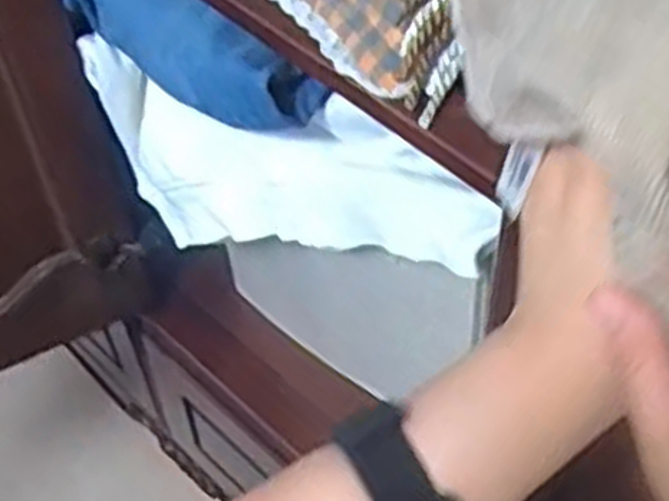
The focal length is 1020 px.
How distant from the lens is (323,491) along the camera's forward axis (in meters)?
0.341

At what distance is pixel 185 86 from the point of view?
2.174 feet

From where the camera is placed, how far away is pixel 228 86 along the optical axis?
0.630 metres

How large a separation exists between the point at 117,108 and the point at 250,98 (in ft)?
0.653

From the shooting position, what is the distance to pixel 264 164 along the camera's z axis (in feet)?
2.247

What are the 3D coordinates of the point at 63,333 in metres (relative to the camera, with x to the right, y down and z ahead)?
(-0.238, 0.074, 0.936)

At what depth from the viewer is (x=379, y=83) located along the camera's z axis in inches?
20.88

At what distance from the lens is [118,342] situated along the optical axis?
3.704 feet

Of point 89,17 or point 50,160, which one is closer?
point 89,17

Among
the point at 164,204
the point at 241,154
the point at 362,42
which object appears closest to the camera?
the point at 362,42

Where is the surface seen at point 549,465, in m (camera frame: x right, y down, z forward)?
(0.075, 0.075, 0.351)

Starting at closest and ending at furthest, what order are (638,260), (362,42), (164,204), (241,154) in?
(638,260)
(362,42)
(241,154)
(164,204)

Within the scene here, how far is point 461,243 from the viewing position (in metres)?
0.658

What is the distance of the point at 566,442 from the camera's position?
0.351 meters

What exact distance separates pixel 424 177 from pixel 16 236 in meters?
0.369

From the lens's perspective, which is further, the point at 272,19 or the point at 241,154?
the point at 241,154

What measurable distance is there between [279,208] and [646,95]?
0.451 metres

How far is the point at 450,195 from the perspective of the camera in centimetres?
65.0

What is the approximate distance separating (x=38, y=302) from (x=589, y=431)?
0.646 m

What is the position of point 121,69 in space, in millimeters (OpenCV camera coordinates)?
(-154, -132, 769)

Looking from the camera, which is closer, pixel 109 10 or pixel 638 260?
pixel 638 260

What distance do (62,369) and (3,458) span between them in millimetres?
143

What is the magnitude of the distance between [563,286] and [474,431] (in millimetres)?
58
